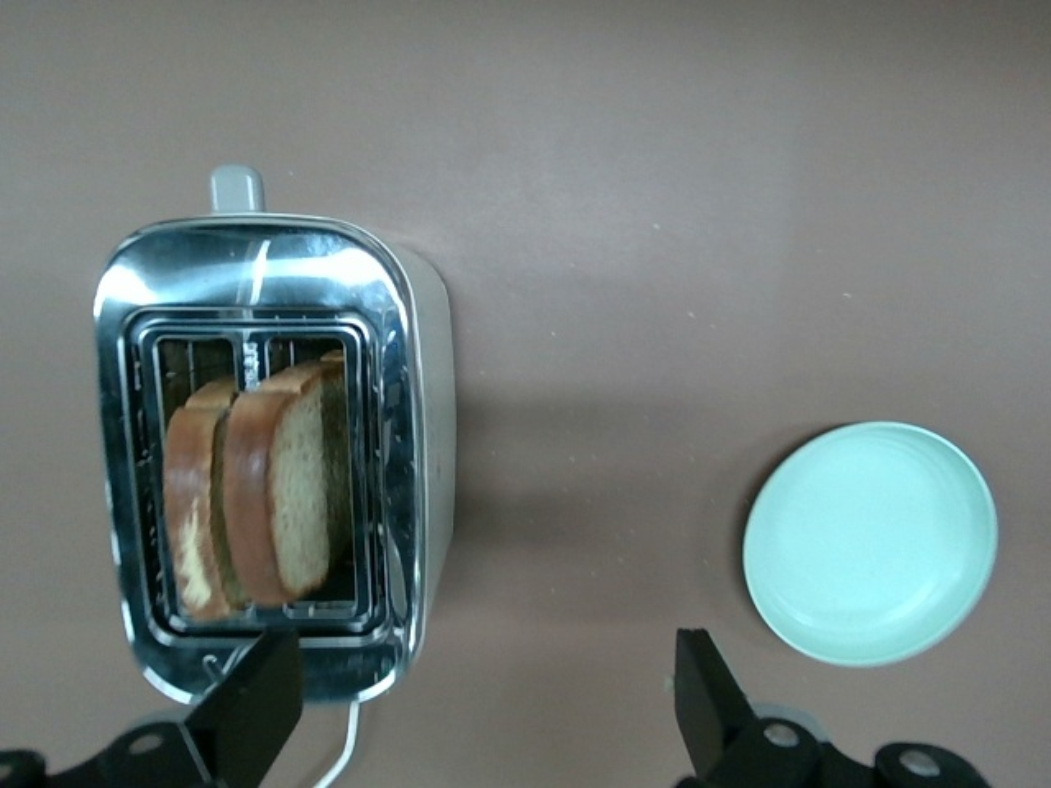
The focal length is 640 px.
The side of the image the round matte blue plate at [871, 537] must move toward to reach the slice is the left.
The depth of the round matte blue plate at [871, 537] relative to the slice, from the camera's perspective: farther.
